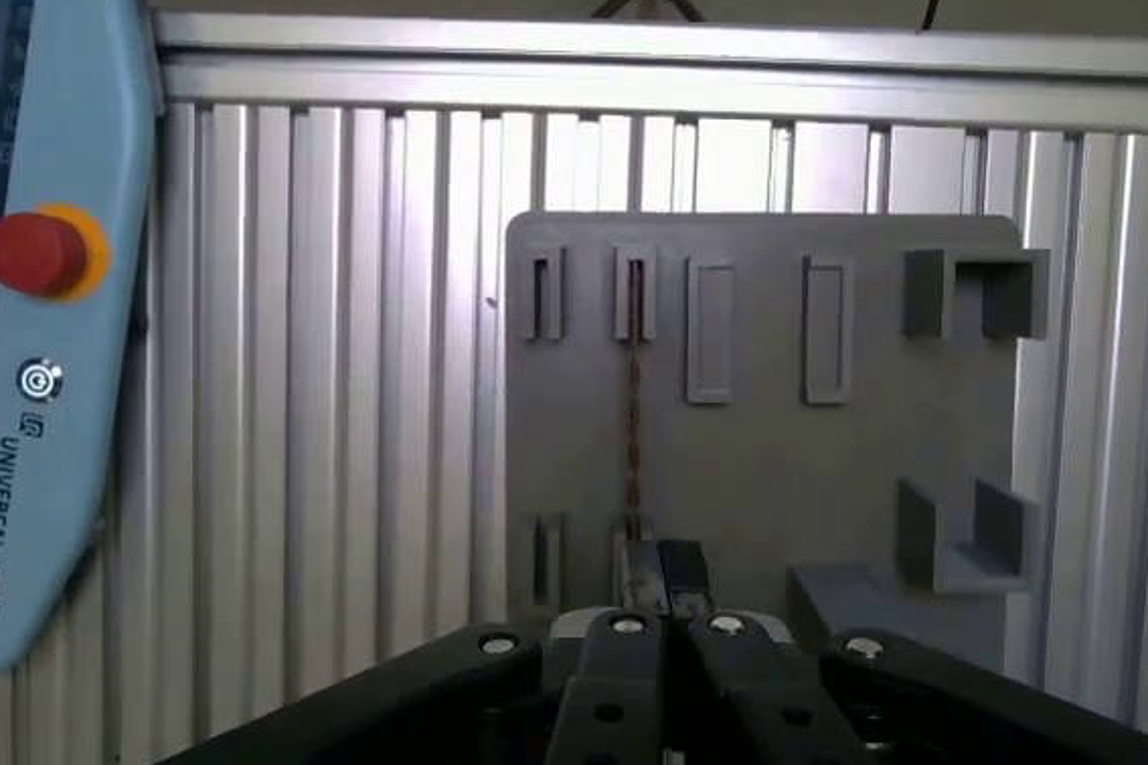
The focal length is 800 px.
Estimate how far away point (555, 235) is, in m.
0.321
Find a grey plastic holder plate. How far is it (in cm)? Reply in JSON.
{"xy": [823, 365], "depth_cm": 31.8}
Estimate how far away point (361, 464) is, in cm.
33.6
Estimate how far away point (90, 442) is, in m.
0.306
